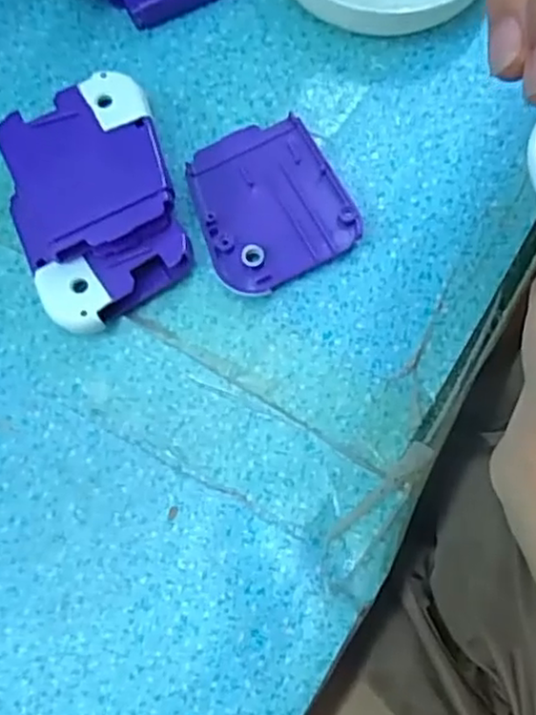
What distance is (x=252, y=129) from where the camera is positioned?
254 millimetres

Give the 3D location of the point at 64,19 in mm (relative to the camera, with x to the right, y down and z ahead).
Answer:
(-79, -131, 268)

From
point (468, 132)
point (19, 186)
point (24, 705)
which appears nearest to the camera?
point (24, 705)

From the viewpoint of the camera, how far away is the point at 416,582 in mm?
388

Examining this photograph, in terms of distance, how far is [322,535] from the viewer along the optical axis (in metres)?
0.217

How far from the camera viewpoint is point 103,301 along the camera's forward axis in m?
0.222

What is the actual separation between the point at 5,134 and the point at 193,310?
88 mm

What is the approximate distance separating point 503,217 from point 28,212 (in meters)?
0.167

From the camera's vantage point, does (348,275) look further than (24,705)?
Yes

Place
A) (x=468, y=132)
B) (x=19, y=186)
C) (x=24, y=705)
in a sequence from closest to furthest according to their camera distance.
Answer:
(x=24, y=705), (x=19, y=186), (x=468, y=132)

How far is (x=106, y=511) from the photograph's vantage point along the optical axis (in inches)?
8.65

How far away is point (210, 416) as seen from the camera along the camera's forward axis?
227 millimetres

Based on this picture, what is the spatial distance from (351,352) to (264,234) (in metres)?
0.051

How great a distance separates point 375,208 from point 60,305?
11.6cm

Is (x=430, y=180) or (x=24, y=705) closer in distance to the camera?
(x=24, y=705)

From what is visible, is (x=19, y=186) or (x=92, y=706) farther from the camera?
(x=19, y=186)

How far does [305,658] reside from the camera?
208 millimetres

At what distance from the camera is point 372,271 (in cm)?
24.2

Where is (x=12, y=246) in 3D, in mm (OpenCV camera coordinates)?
(-91, -40, 242)

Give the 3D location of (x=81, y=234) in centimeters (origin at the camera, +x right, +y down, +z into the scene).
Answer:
(-6.0, -4.0, 21.9)

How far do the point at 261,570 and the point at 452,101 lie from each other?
0.606 feet

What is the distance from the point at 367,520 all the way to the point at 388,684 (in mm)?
173

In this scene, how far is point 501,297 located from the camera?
240mm
